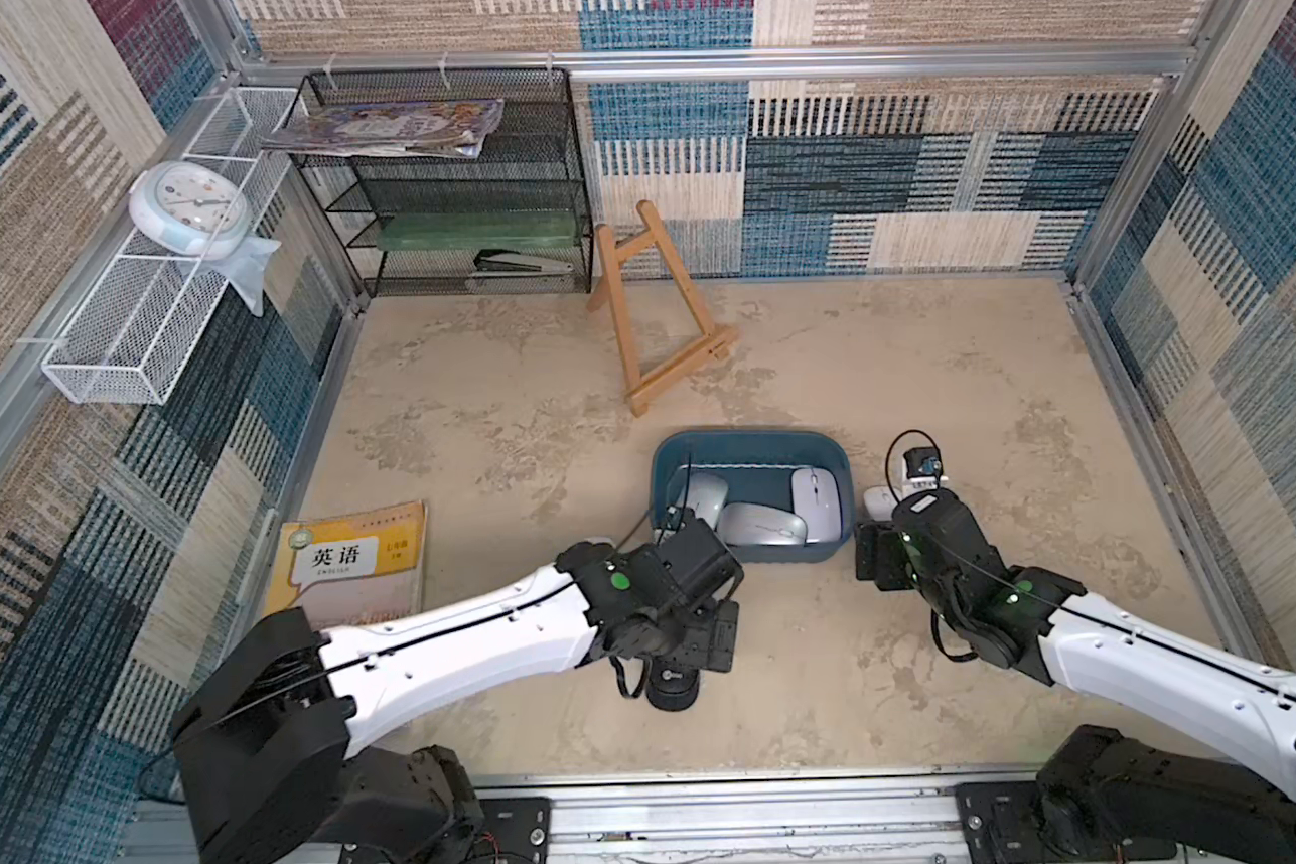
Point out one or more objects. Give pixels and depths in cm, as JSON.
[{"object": "white mouse flat", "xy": [815, 489], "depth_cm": 96.1}, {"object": "magazine on rack", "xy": [444, 128], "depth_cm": 88.8}, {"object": "black wire shelf rack", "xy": [500, 216], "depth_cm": 112.1}, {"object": "wooden easel stand", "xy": [717, 341], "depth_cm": 108.8}, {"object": "white wire basket", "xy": [130, 342], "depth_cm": 71.1}, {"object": "black stapler", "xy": [488, 260], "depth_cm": 110.7}]
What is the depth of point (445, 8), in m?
0.905
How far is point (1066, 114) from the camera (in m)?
1.045
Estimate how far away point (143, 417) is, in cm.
79.3
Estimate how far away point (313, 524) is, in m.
0.954
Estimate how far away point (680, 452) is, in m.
0.984
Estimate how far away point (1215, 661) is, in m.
0.508
